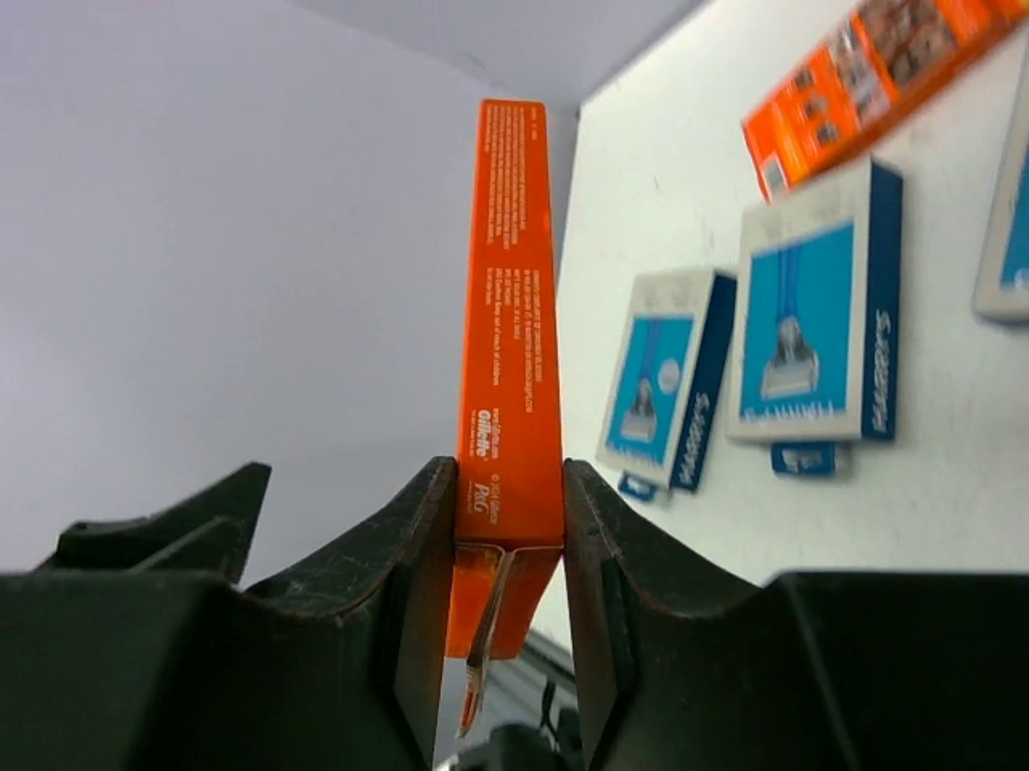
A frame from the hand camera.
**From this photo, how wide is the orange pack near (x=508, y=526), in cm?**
about 2.3 cm

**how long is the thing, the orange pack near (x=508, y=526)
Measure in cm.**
about 18.0 cm

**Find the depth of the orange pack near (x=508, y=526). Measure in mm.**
about 132 mm

